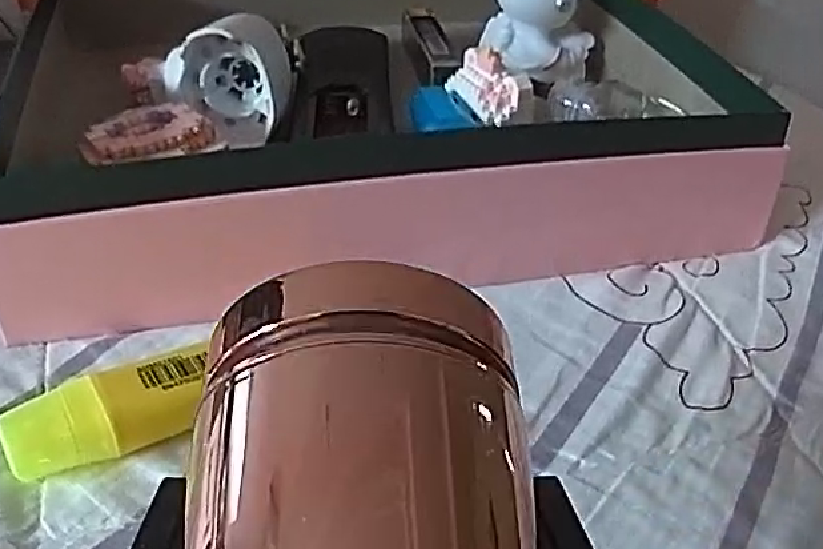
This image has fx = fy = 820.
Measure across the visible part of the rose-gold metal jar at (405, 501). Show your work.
Physical size ≈ 4.2 cm
Endpoints: (185, 501), (533, 501)
Size in pixels = 533 - 185 = 348 px
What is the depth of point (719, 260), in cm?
29.2
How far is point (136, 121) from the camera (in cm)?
30.9
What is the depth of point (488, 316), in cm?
10.9
